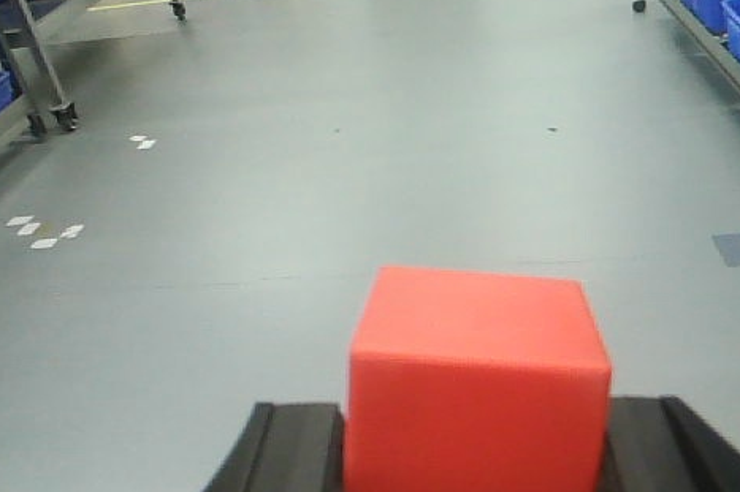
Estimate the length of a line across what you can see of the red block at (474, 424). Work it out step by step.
True span ≈ 3.4 cm
Edges: (350, 416), (602, 434)
Apparent span = √((602 - 350)² + (434 - 416)²) = 253 px
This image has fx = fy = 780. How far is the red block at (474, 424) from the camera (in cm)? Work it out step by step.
Depth = focal length · true span / apparent span = 780 · 3.4 / 253 = 10.5 cm
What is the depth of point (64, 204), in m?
2.404
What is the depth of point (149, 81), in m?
3.248
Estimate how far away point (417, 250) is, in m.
1.938
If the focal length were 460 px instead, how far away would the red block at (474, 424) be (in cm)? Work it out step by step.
Depth = focal length · true span / apparent span = 460 · 3.4 / 253 = 6.2 cm
